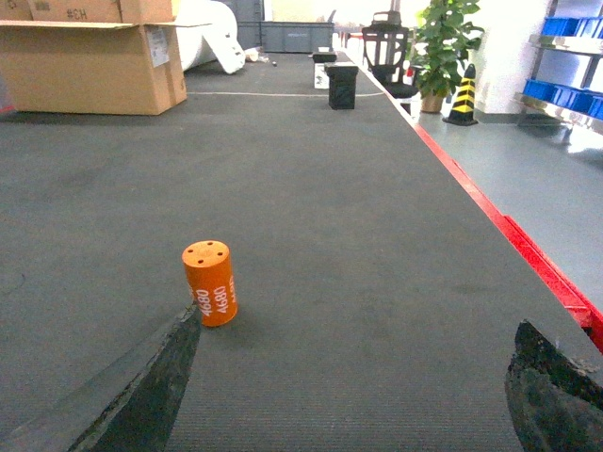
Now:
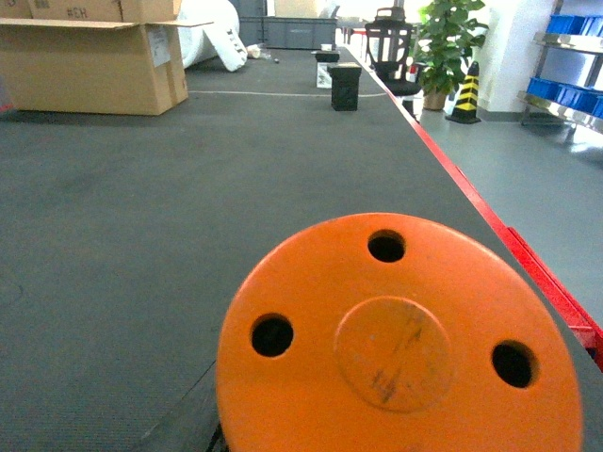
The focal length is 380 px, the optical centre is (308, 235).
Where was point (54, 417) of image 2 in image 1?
[57, 395]
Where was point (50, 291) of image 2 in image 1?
[52, 278]
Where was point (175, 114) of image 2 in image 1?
[174, 114]
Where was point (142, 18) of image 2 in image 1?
[141, 19]
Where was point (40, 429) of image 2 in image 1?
[44, 406]
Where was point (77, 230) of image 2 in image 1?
[78, 222]
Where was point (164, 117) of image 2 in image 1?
[163, 116]
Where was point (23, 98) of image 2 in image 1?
[23, 99]
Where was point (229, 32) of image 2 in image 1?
[227, 36]
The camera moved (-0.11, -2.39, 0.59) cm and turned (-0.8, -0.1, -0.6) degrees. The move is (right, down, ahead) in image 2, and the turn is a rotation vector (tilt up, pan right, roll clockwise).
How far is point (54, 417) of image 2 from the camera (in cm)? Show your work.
Same point in image 1: (57, 395)
Lens distortion: small
Without the rotation = (57, 395) rotated by (0.8, 0.1, 0.6) degrees = (58, 386)
Disparity in y = 386 - 417 = -31 px
Pixels from centre = 386 - 235 = 151 px
Depth = (focal length * move down - pixels from centre * move ahead) / disparity = (380 * (-2.39) - 151 * 0.59) / (-31) = (-908.2 - 89.09) / (-31) = -997.29 / (-31) = 32.2 cm
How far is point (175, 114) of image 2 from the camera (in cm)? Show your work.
Same point in image 1: (174, 114)
Lens distortion: small
Without the rotation = (174, 114) rotated by (0.8, 0.1, 0.6) degrees = (175, 107)
Disparity in y = 107 - 114 = -7 px, too small to triangulate
Depth by eye ~ 116.9 cm
